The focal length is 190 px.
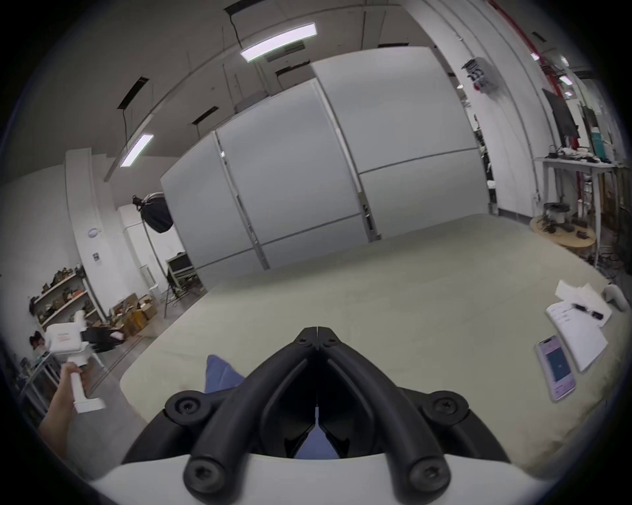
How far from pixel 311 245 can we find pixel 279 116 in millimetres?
1138

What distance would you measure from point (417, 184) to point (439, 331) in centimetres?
127.2

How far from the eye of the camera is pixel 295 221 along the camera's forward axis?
1542 millimetres

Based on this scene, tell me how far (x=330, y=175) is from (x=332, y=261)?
744 millimetres

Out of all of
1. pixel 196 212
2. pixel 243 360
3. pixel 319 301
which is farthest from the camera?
pixel 196 212

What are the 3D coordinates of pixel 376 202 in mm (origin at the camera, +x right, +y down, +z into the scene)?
(475, -398, 1378)

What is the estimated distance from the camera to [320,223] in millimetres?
1514

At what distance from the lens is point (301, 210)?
1504 millimetres

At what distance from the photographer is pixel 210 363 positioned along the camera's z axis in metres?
0.479

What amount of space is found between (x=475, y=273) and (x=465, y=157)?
1304 millimetres

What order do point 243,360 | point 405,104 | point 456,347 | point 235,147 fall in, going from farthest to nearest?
1. point 235,147
2. point 405,104
3. point 243,360
4. point 456,347

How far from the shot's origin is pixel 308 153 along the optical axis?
4.388 feet

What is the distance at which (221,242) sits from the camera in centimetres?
173.0

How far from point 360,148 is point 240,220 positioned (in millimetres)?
1194

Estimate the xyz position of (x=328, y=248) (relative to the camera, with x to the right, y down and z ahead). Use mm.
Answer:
(106, -41, 1578)

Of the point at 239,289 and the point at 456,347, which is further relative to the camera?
the point at 239,289

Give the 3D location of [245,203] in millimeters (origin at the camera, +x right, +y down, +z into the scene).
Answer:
(-629, -439, 1556)

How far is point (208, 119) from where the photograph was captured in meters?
5.348

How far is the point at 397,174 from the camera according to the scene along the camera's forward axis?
50.19 inches

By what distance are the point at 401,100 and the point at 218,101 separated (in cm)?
679.7

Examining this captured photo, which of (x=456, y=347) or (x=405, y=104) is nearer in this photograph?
(x=456, y=347)

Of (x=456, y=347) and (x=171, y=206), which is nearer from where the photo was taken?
(x=456, y=347)

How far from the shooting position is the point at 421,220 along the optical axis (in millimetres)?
1359
